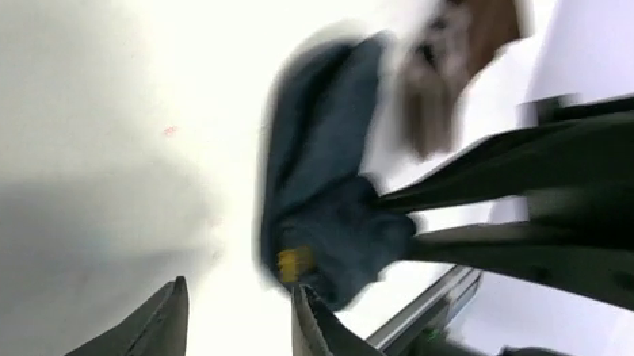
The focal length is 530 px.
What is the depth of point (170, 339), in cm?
12.2
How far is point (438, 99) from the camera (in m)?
0.29
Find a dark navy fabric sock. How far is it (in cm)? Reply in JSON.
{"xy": [329, 241], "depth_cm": 20.1}
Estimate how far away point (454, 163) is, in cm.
24.9
